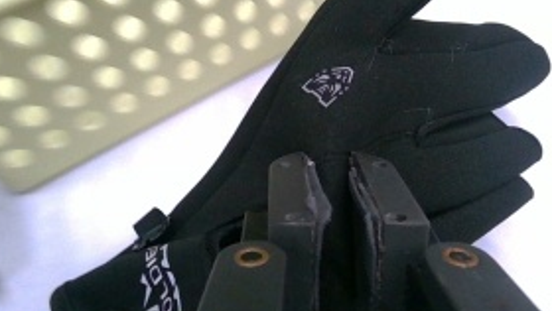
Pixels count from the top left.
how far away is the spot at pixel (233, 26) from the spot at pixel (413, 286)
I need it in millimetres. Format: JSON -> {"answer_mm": 138}
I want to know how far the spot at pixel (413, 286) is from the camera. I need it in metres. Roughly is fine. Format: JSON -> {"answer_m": 0.07}
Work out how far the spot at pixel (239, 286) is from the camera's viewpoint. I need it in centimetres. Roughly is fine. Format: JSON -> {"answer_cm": 6}
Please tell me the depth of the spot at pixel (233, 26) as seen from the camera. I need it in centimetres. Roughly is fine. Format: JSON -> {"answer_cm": 18}
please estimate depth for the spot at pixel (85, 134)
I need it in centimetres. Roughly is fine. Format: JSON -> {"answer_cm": 18}
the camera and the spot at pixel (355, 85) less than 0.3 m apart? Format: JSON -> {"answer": true}
